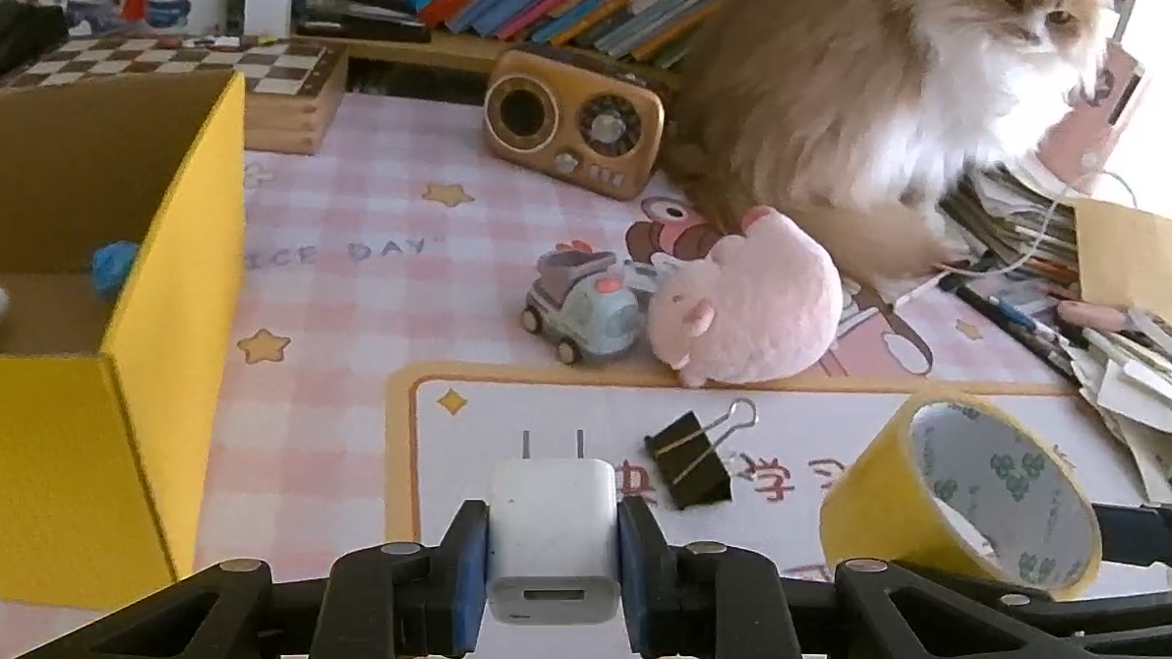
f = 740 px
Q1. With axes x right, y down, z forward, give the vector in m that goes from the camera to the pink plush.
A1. 0.090, -0.015, 0.350

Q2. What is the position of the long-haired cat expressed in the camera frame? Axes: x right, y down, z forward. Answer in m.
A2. 0.241, -0.185, 0.491

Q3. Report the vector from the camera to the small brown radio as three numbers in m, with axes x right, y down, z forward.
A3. 0.009, -0.156, 0.510

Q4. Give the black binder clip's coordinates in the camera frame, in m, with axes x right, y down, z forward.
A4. 0.057, 0.053, 0.313

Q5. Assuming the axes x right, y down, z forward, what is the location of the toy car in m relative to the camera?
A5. 0.011, -0.013, 0.358

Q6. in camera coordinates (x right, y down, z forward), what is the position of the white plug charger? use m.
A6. -0.001, 0.034, 0.125

